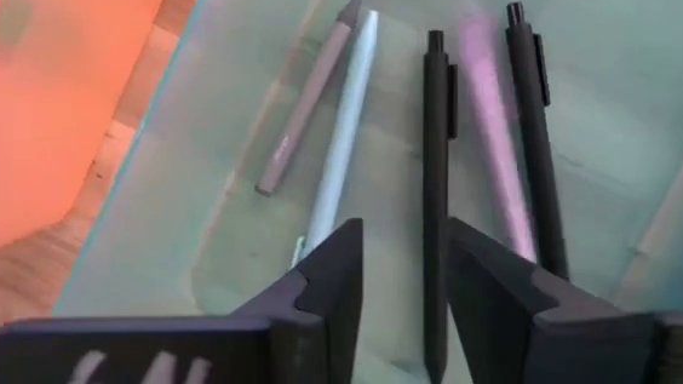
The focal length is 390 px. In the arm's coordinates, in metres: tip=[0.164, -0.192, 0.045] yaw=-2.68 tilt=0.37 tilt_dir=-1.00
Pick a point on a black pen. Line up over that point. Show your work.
Black pen: at (435, 178)
Where the gripper would land: (401, 211)
Gap right in the picture: about 0.014 m
Gap up in the picture: about 0.014 m
Picture right, in the arm's axes = (cos(yaw), sin(yaw)) = (cos(-2.68), sin(-2.68)) = (-0.895, -0.445)
Picture up, in the arm's axes = (-sin(yaw), cos(yaw)) = (0.445, -0.895)
Move = gap right * picture right + gap up * picture up = 0.014 * (-0.895, -0.445) + 0.014 * (0.445, -0.895) = (-0.006, -0.019) m
Target = tip + move = (0.164, -0.192) + (-0.006, -0.019) = (0.158, -0.211) m
Distance to move = sqrt((-0.006)^2 + (-0.019)^2) = 0.01992 m
Already lined up (within 0.02 m)? 0.01992 < 0.02, so yes
